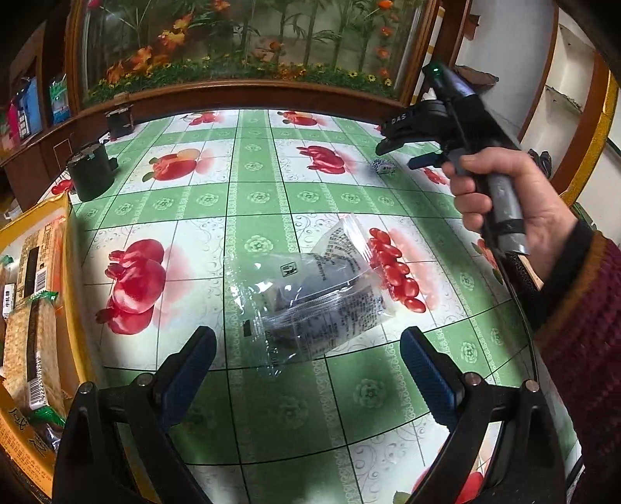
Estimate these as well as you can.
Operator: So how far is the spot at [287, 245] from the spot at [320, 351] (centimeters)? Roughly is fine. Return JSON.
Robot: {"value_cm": 9}
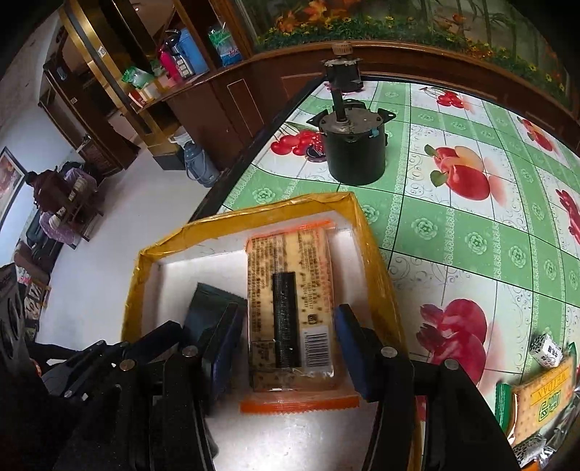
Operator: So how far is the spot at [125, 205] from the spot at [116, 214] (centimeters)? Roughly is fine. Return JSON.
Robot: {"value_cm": 18}
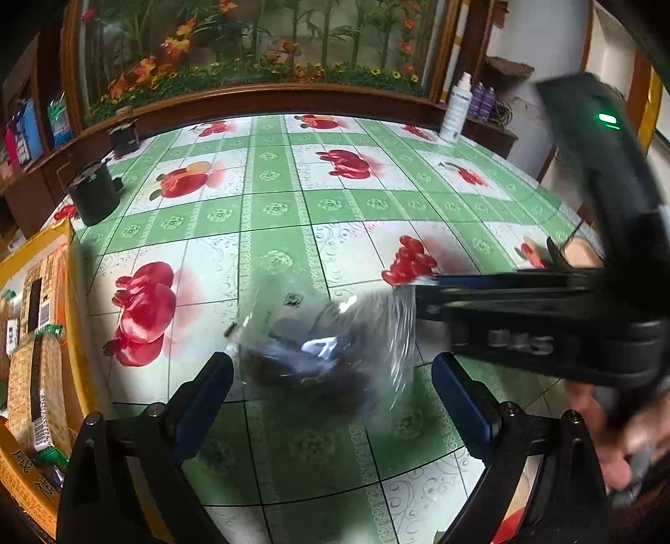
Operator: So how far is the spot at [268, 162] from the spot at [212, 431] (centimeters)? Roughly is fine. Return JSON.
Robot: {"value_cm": 29}
